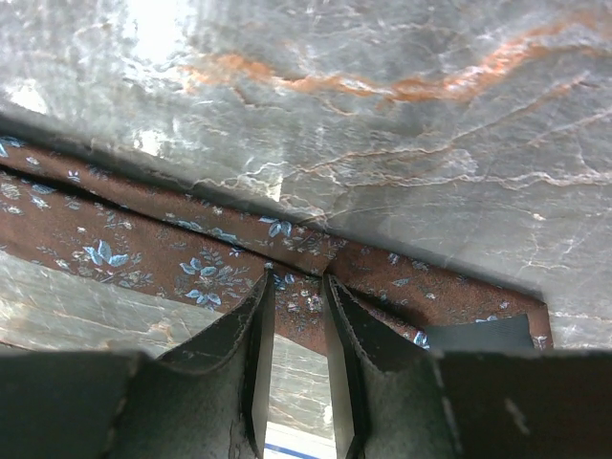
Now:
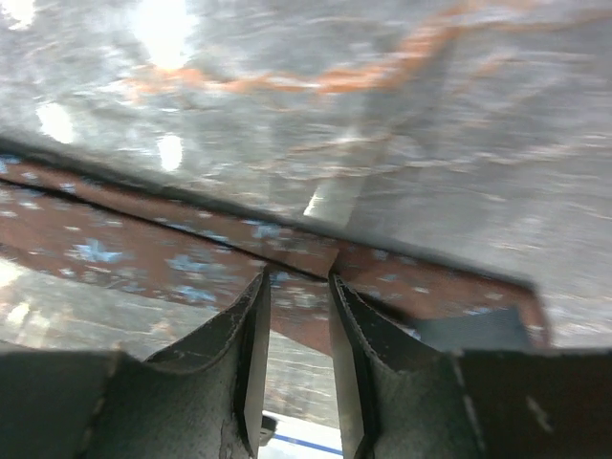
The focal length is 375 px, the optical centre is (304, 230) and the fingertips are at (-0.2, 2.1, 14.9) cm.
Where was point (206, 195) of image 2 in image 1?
[238, 194]
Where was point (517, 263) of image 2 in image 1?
[544, 281]
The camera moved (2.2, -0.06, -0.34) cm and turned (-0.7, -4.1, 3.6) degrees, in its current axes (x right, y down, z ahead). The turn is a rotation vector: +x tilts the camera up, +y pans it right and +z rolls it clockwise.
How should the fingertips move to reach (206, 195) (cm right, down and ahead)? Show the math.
In image 1: (238, 194)
Lens distortion: small
With the camera's turn undone = (238, 194) rotated by (0.7, 4.1, -3.6) degrees = (263, 193)
Shift in x = 263 − 206 = 57 px
Pixels from centre = 263 − 304 = -41 px
Depth = (focal length × move right − pixels from centre × move ahead) / shift = (375 × 2.2 − (-41) × (-0.34)) / 57 = (825 − 13.94) / 57 = 811.06 / 57 = 14.2 cm
Right of the camera = (x − centre x) × depth / focal length = (206 − 304) × 14.2 / 375 = -3.7 cm
Down from the camera = (y − centre y) × depth / focal length = (195 − 230) × 14.2 / 375 = -1.3 cm
From the fingertips = (right, down, depth) − fingertips = (-3.7, -1.3, 14.2) − (-0.2, 2.1, 14.9) = (-3.5, -3.4, -0.7) cm
Between the fingers? no
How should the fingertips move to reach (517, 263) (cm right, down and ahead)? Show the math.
In image 1: (544, 281)
Lens distortion: small
With the camera's turn undone = (544, 281) rotated by (0.7, 4.1, -3.6) degrees = (586, 262)
Shift in x = 586 − 517 = 69 px
Pixels from centre = 586 − 304 = 282 px
Depth = (focal length × move right − pixels from centre × move ahead) / shift = (375 × 2.2 − 282 × (-0.34)) / 69 = (825 − (-95.88)) / 69 = 920.88 / 69 = 13.3 cm
Right of the camera = (x − centre x) × depth / focal length = (517 − 304) × 13.3 / 375 = 7.6 cm
Down from the camera = (y − centre y) × depth / focal length = (263 − 230) × 13.3 / 375 = 1.2 cm
From the fingertips = (right, down, depth) − fingertips = (7.6, 1.2, 13.3) − (-0.2, 2.1, 14.9) = (7.8, -0.9, -1.6) cm
Between the fingers? no
